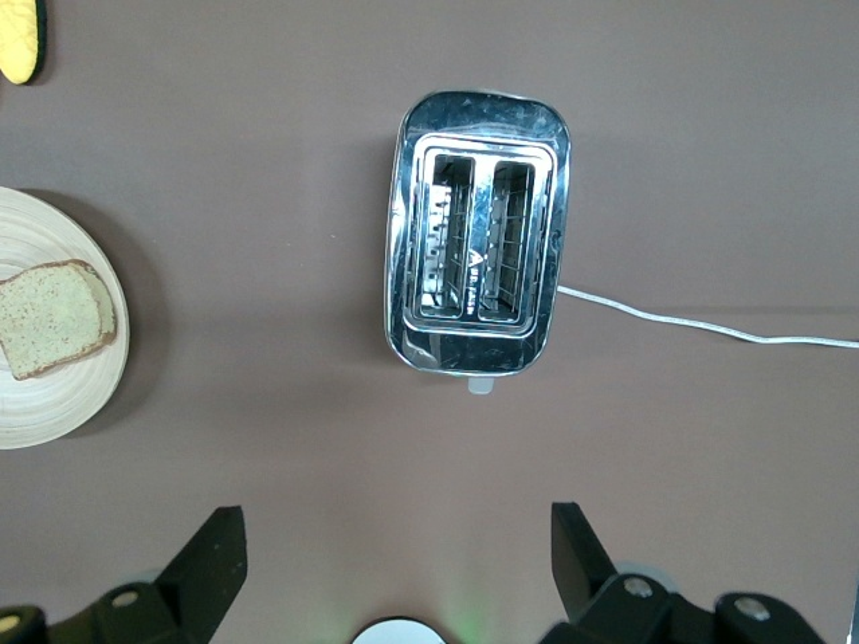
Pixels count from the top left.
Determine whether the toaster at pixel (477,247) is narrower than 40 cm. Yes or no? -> Yes.
